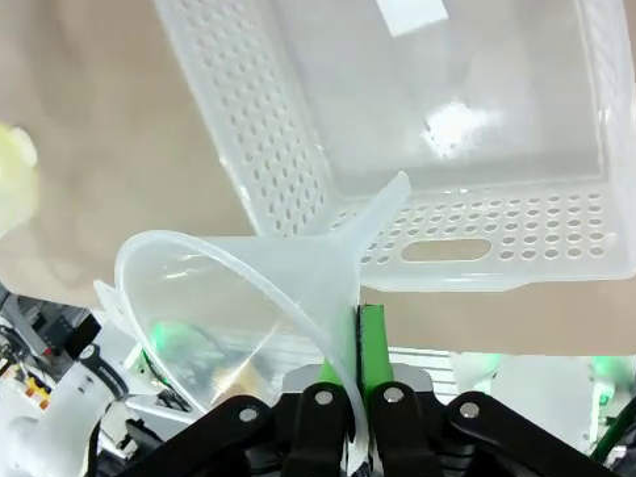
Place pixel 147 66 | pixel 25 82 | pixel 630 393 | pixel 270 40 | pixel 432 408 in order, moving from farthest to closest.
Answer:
pixel 630 393, pixel 25 82, pixel 147 66, pixel 270 40, pixel 432 408

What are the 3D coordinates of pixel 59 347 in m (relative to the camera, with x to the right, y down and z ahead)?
(-1.103, 0.474, 1.802)

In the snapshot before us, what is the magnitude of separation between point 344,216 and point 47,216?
45.9 cm

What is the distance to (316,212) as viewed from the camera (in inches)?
12.87

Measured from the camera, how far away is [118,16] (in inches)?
13.15

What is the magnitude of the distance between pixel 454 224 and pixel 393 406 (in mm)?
196

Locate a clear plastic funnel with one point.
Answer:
[246,297]

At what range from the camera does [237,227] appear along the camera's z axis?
41.5 centimetres

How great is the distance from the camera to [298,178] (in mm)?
315

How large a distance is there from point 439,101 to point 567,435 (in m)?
0.41

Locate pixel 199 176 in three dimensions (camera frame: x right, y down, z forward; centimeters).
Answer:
(-10.2, -5.2, 39.8)

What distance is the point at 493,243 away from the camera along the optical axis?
0.25 m

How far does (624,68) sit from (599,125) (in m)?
0.09

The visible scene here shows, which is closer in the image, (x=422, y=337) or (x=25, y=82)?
(x=422, y=337)

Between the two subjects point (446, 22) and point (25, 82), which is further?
point (25, 82)

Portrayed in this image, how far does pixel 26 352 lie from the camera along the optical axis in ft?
5.61

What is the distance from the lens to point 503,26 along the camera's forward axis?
0.23m

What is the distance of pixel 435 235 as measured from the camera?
27.6 cm
